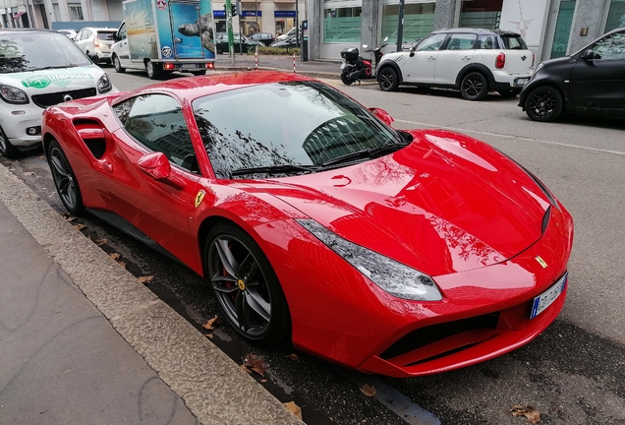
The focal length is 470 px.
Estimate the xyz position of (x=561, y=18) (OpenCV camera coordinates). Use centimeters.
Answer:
(785, -612, 1491)

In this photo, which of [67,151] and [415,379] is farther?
[67,151]

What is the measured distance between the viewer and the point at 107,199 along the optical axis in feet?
12.1

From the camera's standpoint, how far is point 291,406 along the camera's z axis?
2.14 metres

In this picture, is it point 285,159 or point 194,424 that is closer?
point 194,424

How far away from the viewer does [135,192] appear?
127 inches

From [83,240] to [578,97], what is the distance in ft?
26.9

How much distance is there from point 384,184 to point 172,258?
4.86ft

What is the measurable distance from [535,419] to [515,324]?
1.33 ft

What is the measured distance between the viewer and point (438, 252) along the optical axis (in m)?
2.06

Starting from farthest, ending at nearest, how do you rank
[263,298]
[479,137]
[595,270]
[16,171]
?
[479,137] > [16,171] > [595,270] > [263,298]

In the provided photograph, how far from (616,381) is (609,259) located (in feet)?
4.80

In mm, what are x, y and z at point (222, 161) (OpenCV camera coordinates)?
(-515, -290, 2707)

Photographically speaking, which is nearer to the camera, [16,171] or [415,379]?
[415,379]

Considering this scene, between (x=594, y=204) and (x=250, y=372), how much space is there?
379 cm

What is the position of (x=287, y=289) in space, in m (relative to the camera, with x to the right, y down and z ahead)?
(-0.11, 0.35, 2.14)

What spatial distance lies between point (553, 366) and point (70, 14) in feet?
190

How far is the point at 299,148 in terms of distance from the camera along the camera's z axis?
9.30ft

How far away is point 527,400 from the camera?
214 cm

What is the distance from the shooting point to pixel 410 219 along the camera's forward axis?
2232 mm

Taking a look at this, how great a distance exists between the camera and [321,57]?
23.3 metres

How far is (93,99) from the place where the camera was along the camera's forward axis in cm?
461

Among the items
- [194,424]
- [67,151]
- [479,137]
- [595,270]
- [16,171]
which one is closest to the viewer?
[194,424]
